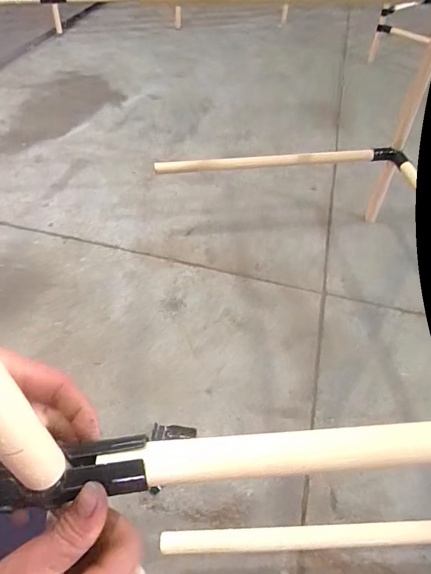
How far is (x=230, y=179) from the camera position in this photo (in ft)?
4.459

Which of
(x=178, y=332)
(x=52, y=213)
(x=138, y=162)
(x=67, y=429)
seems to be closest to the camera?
(x=67, y=429)

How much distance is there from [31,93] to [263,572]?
6.343 ft

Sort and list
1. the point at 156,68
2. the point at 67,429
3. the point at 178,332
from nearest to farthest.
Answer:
the point at 67,429, the point at 178,332, the point at 156,68

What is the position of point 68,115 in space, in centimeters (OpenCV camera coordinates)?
(-59.7, -69.6, 165.6)

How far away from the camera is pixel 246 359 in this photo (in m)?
0.917

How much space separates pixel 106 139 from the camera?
1526 millimetres

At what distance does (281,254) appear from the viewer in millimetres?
1131

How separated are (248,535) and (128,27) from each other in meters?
2.694

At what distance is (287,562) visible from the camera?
0.654 meters

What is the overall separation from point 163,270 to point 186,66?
1353 mm

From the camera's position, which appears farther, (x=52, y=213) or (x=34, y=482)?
(x=52, y=213)

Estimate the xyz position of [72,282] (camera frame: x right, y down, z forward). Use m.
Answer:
(-0.361, -0.012, 1.029)

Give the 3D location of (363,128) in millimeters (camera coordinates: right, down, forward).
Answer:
(631, -675, 1738)

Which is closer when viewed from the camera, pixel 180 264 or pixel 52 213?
pixel 180 264

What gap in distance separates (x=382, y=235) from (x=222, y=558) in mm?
934

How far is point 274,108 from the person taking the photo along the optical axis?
1790mm

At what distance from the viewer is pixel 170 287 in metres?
1.023

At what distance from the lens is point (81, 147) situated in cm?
147.4

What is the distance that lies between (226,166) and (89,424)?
0.872m

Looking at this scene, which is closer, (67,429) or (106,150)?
(67,429)

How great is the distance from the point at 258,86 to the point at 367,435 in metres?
1.898

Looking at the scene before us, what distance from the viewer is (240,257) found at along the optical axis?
111.5 cm
